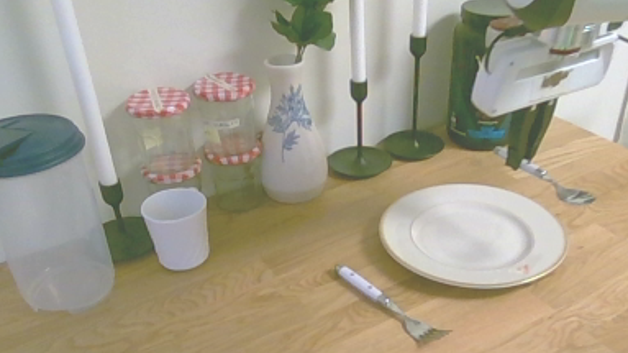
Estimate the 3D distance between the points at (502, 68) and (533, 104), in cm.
8.6
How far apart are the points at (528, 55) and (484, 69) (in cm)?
5.1
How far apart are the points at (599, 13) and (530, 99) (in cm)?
17.4
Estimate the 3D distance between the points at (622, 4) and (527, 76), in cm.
15.8
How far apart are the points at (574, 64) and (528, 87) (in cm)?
7.3
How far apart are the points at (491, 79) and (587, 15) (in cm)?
14.2
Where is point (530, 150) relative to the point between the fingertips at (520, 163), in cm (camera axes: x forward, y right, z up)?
-2.0, 0.7, 1.3
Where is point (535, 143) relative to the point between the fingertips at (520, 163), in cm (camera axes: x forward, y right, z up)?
-2.7, 1.1, 2.0
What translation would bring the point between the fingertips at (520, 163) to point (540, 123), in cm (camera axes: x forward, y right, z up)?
-4.6, 1.2, 4.1
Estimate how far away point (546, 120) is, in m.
0.794
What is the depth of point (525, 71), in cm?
71.0
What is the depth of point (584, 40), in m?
0.688
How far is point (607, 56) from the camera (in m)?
0.768
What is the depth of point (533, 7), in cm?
55.4
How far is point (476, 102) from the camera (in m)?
0.722
